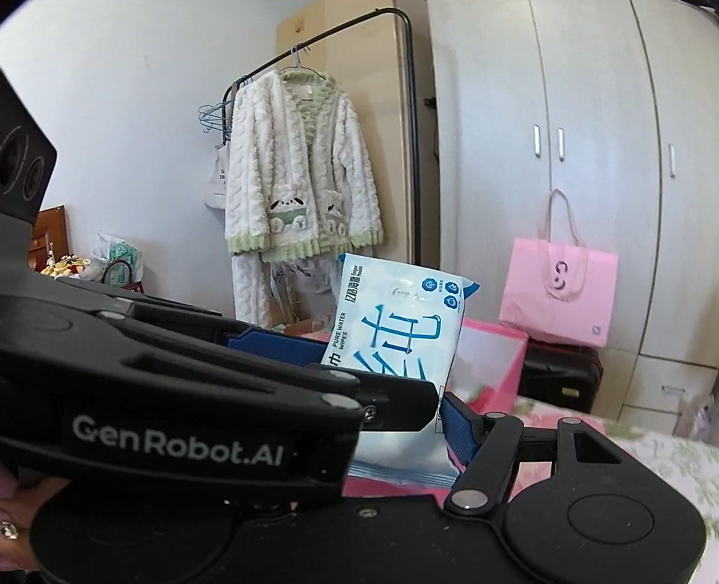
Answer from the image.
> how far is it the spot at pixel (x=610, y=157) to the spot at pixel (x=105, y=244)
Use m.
About 1.722 meters
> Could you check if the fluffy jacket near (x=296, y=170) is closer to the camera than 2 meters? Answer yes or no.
Yes
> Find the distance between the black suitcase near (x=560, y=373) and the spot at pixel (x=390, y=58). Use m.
About 1.213 meters
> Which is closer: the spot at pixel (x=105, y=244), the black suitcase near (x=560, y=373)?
The black suitcase near (x=560, y=373)
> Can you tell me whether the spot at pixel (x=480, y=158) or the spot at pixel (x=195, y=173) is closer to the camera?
The spot at pixel (x=480, y=158)
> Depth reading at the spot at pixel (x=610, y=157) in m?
About 0.723 meters
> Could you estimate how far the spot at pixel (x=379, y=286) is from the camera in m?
About 0.164 meters
